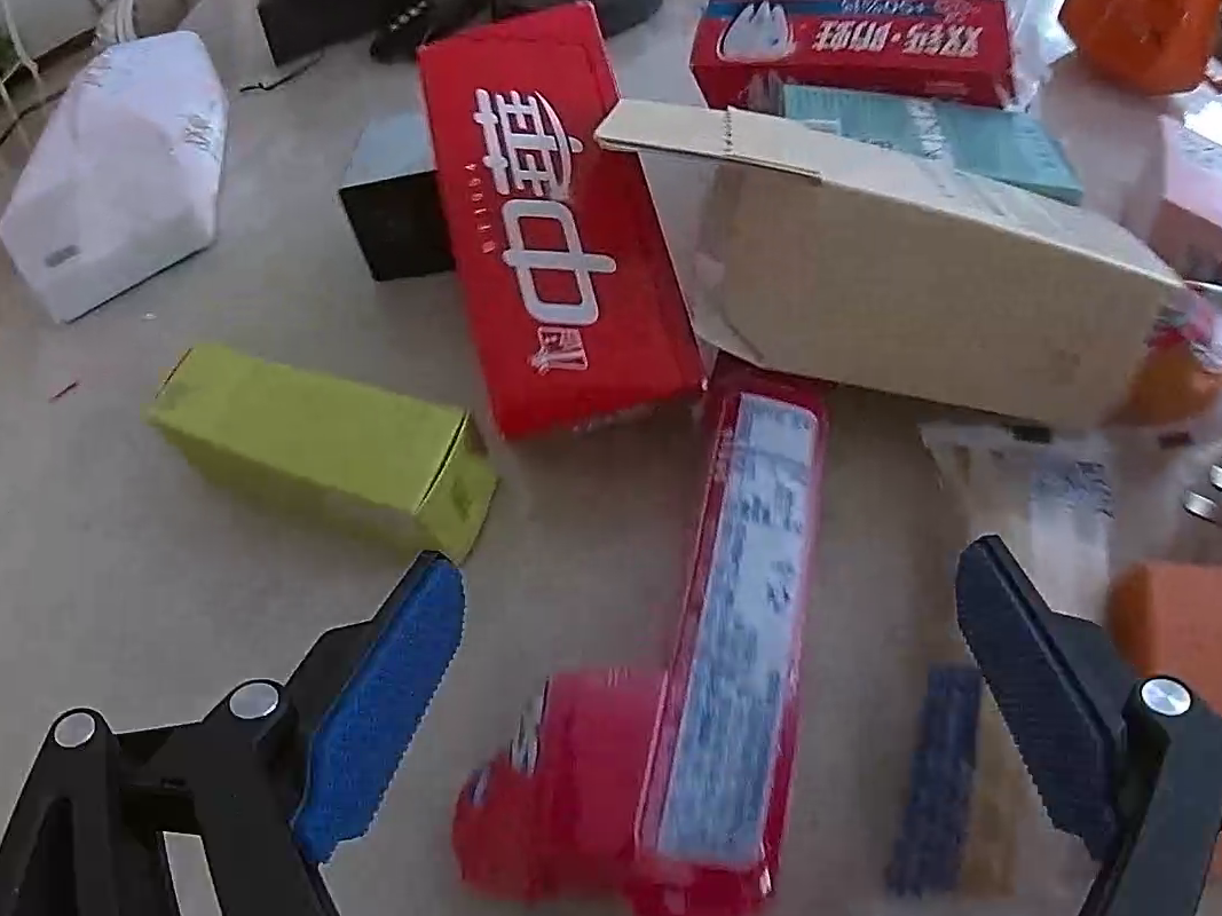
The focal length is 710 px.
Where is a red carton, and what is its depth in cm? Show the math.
Pixel: (577, 313)
Edges: (452, 246), (649, 195)
Size in pixels = sqrt((649 - 452)^2 + (246 - 195)^2) = 203 px
True size: about 4.4 cm
Distance from the camera = focal length * true size / size in pixels = 710 * 4.4 / 203 = 15.4 cm
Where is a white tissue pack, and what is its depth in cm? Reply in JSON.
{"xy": [112, 199], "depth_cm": 19.2}
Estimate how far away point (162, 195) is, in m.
0.205
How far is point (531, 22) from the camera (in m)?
0.151
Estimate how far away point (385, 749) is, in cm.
7.6
